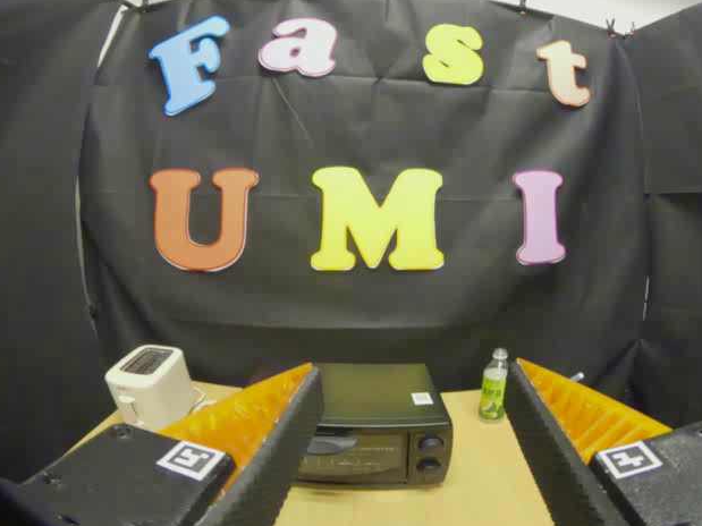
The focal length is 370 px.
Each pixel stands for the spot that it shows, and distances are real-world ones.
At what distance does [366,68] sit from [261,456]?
107.0 centimetres

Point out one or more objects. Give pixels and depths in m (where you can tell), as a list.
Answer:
- wooden table (464, 522)
- small green bottle (493, 387): 0.663 m
- black toaster oven (379, 439): 0.462 m
- white pop-up toaster (149, 385): 0.581 m

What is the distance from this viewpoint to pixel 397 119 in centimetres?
91.7

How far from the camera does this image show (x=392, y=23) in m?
0.871

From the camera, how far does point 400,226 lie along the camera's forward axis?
93.9 cm

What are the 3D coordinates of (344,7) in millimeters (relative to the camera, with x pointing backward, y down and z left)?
(-871, -903, 68)

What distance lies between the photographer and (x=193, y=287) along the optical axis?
0.937 meters

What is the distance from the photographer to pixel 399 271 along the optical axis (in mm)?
946

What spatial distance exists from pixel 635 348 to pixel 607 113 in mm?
885

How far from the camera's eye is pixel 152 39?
850 millimetres

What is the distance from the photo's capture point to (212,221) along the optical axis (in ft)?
3.061

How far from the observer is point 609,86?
808mm

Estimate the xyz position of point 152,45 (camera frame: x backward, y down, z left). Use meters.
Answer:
(-0.855, -0.771, 0.714)

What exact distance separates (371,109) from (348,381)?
0.780 metres

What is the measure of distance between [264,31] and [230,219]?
2.209 feet
